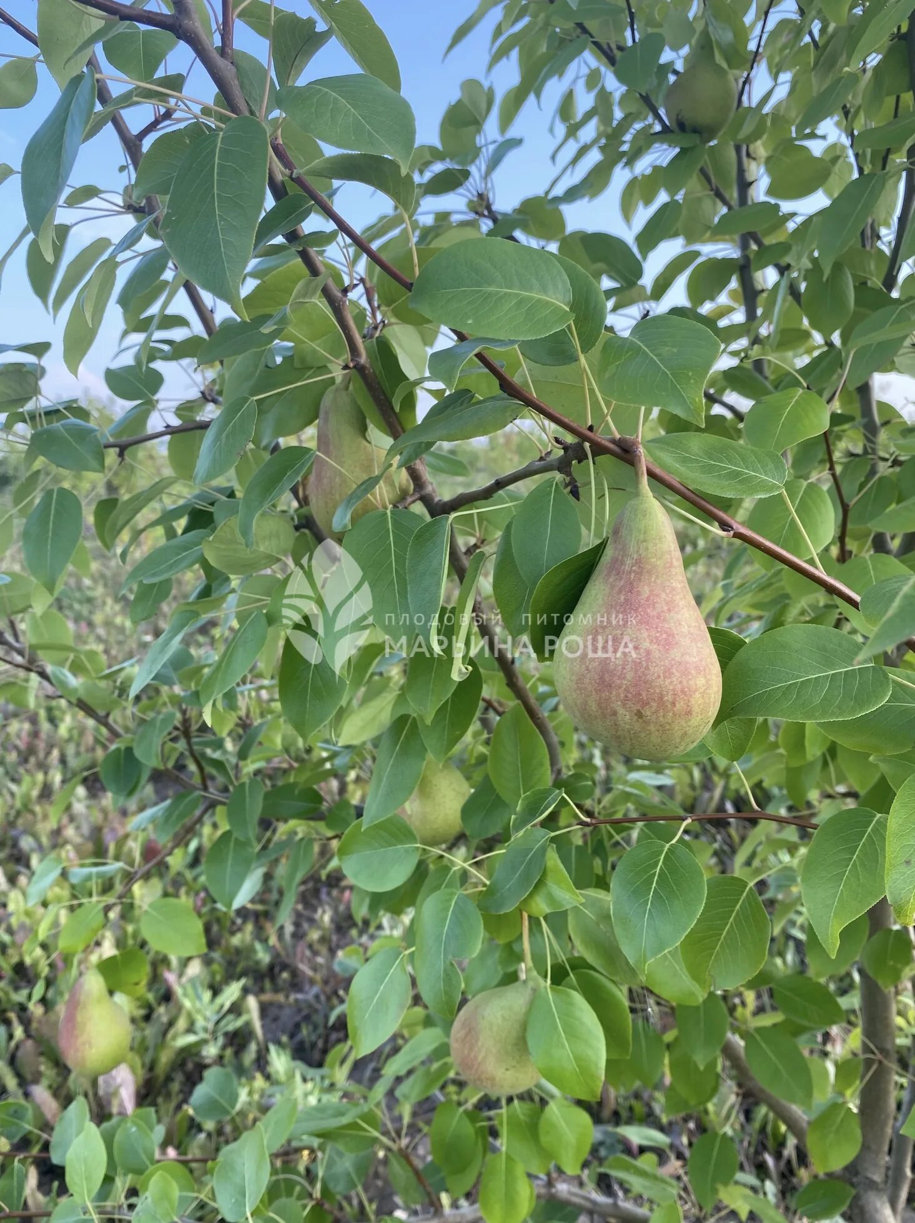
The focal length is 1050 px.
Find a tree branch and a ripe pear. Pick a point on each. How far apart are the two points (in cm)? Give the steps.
Tree branch: pixel (579, 428), depth ≈ 44.5 cm
Ripe pear: pixel (639, 643), depth ≈ 43.5 cm
Offset in the image plane ≈ 9.4 cm
Depth offset = 44.5 - 43.5 = 1.0 cm
Straight-line distance = √(offset in the image plane² + depth offset²) = √(9.4² + 1.0²) = 9.5 cm
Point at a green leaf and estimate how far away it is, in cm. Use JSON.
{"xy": [219, 208], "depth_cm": 39.9}
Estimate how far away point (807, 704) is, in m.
0.423
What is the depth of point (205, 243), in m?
0.399
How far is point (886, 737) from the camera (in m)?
0.451
